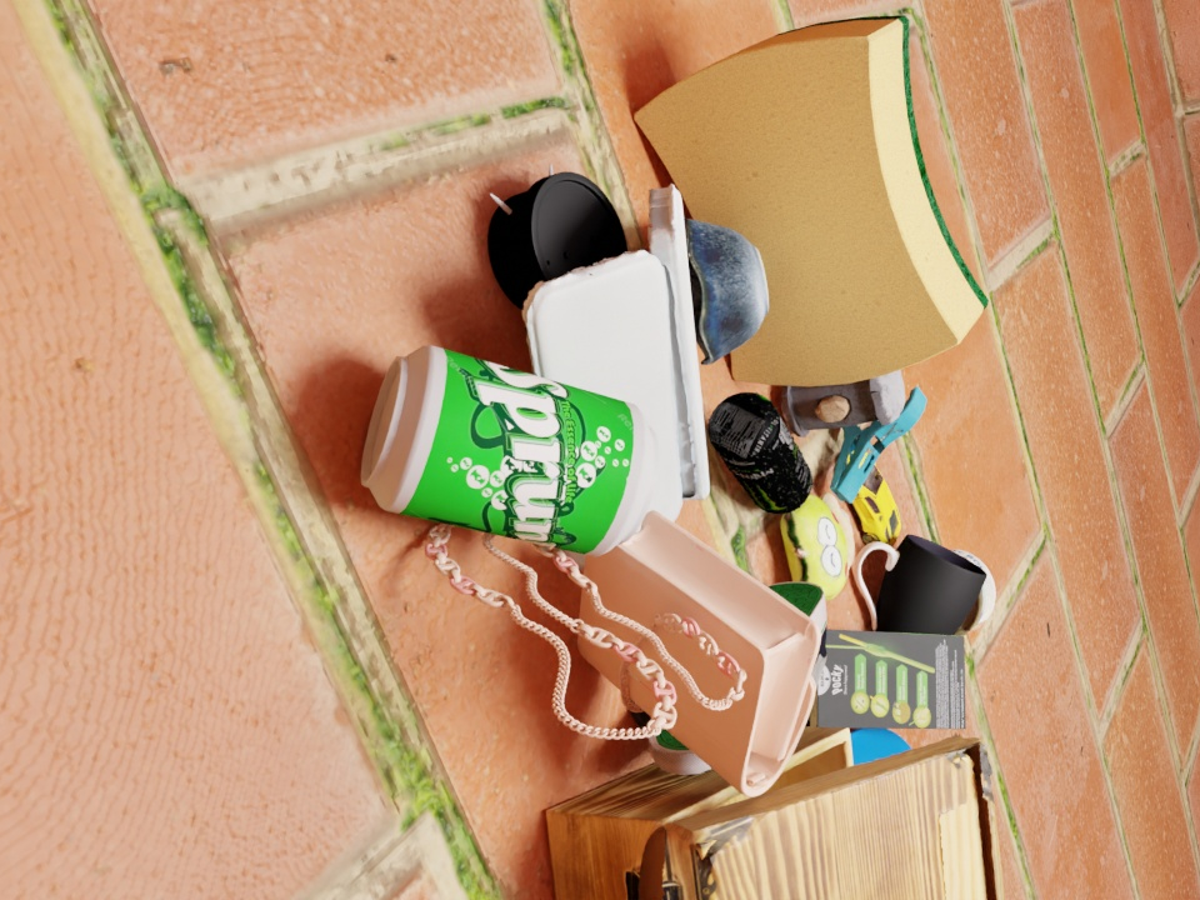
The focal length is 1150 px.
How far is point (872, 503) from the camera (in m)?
1.050
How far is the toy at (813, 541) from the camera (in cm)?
96.7
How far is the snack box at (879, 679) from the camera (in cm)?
98.1
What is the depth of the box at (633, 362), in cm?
72.6
